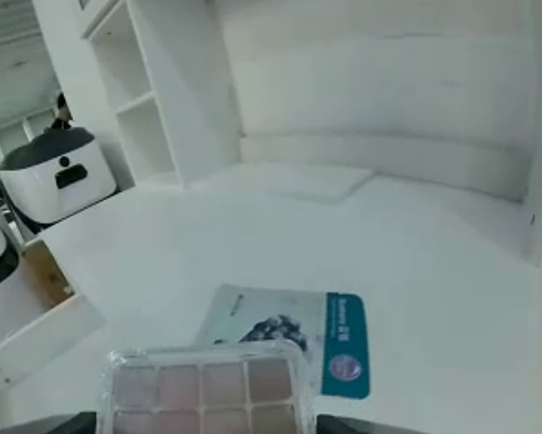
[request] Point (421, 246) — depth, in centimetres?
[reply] 34.8
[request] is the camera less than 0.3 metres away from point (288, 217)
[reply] No
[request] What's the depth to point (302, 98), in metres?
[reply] 0.674
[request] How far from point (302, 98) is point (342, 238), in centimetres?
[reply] 42.9
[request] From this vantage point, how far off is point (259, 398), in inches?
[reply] 3.2
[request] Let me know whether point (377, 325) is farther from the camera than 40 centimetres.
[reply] No
